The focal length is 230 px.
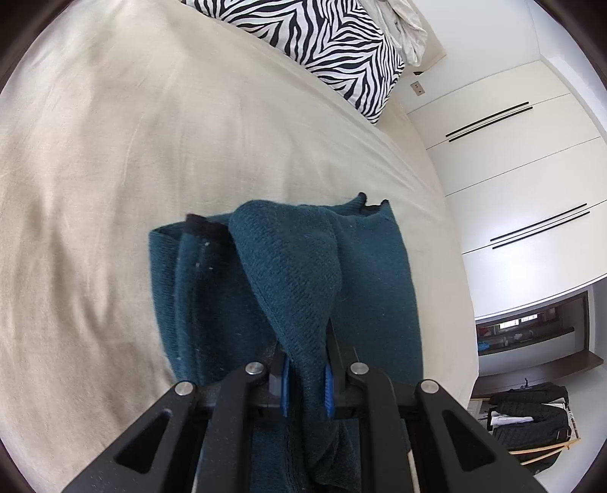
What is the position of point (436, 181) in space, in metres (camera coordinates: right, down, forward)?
(0.620, -0.374, 0.916)

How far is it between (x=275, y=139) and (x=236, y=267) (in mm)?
155

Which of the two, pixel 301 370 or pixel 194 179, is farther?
pixel 194 179

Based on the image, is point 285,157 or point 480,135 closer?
point 285,157

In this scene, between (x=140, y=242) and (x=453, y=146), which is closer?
(x=140, y=242)

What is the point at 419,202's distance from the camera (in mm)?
543

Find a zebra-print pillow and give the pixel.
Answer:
(334, 49)

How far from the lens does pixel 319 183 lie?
0.249 m

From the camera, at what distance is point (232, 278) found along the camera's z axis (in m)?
0.125

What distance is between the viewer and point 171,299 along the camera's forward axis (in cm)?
10.4

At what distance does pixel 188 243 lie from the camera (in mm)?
110

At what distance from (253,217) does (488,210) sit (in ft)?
6.304

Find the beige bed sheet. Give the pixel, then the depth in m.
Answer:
[114, 171], 0.104 m

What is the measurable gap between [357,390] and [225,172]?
16.8cm

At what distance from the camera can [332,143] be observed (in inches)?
12.00

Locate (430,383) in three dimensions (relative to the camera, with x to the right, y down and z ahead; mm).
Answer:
(43, 42, 63)

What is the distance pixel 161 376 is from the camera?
0.331 feet

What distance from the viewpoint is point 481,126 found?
1.286 meters

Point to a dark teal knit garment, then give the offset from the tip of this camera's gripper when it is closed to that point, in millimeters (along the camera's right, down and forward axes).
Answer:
(288, 273), offset (-6, -30, -35)

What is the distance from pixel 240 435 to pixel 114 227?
12.7cm
